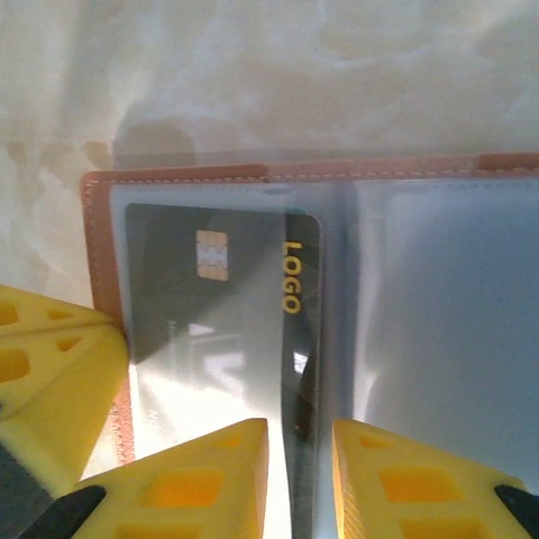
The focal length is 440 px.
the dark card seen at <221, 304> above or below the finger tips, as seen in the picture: above
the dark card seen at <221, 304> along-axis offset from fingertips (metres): 0.03
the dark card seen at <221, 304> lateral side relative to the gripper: left
